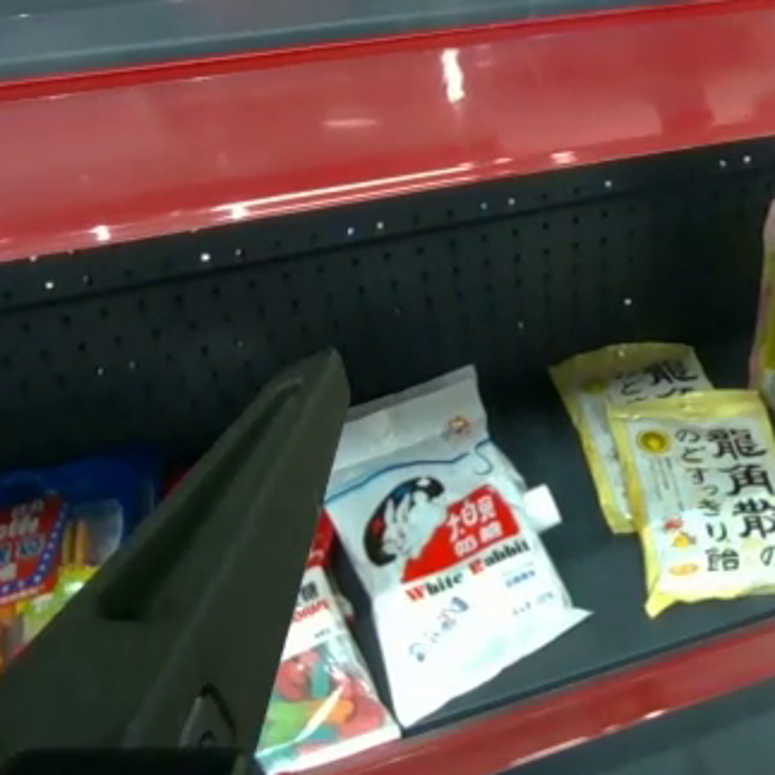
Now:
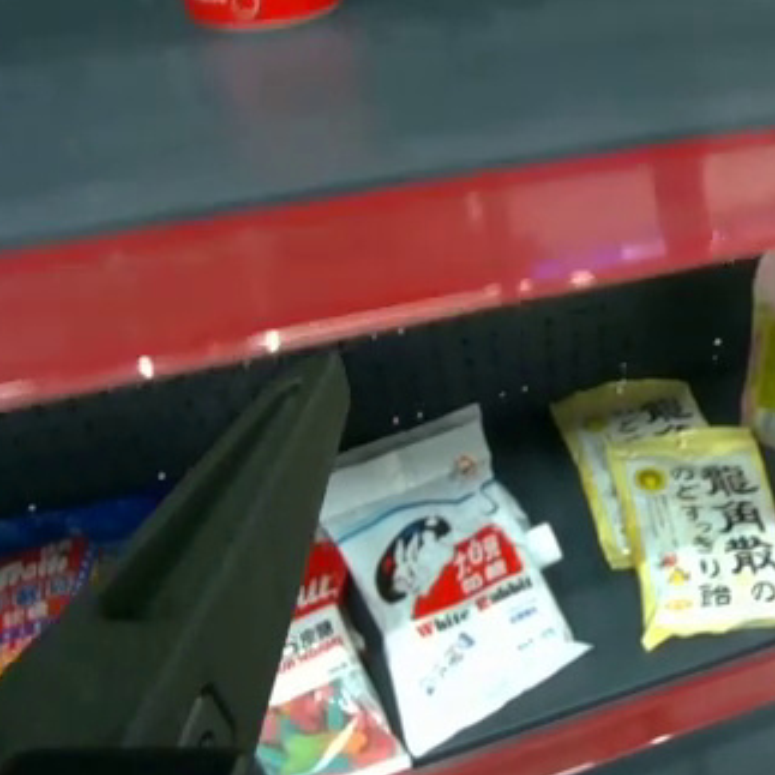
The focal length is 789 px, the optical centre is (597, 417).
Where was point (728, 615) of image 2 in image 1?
[736, 580]
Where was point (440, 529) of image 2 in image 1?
[432, 489]
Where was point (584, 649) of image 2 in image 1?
[583, 615]
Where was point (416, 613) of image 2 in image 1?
[406, 576]
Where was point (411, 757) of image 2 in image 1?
[400, 726]
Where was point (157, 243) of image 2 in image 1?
[87, 92]
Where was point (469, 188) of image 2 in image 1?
[447, 46]
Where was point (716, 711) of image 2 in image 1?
[722, 681]
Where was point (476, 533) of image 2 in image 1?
[470, 494]
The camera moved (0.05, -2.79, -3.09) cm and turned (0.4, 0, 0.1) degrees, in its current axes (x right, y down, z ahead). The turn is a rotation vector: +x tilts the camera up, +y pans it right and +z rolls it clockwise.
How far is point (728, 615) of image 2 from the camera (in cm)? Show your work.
Match in image 1: (736, 580)
Lens distortion: small
Without the rotation = (736, 580) rotated by (-0.4, 0, -0.1) degrees = (736, 586)
Shift in y = 586 - 615 = -29 px
Pixels from centre = 586 - 417 = 169 px
Depth = (focal length * move down - pixels from centre * move ahead) / shift = (789 * (-2.79) - 169 * (-3.09)) / (-29) = (-2201.31 - (-522.21)) / (-29) = -1679.1 / (-29) = 57.9 cm
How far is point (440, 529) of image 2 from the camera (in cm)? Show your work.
Match in image 1: (432, 489)
Lens distortion: small
Without the rotation = (432, 489) rotated by (-0.4, 0, -0.1) degrees = (432, 495)
Shift in y = 495 - 529 = -34 px
Pixels from centre = 495 - 417 = 78 px
Depth = (focal length * move down - pixels from centre * move ahead) / shift = (789 * (-2.79) - 78 * (-3.09)) / (-34) = (-2201.31 - (-241.02)) / (-34) = -1960.29 / (-34) = 57.7 cm
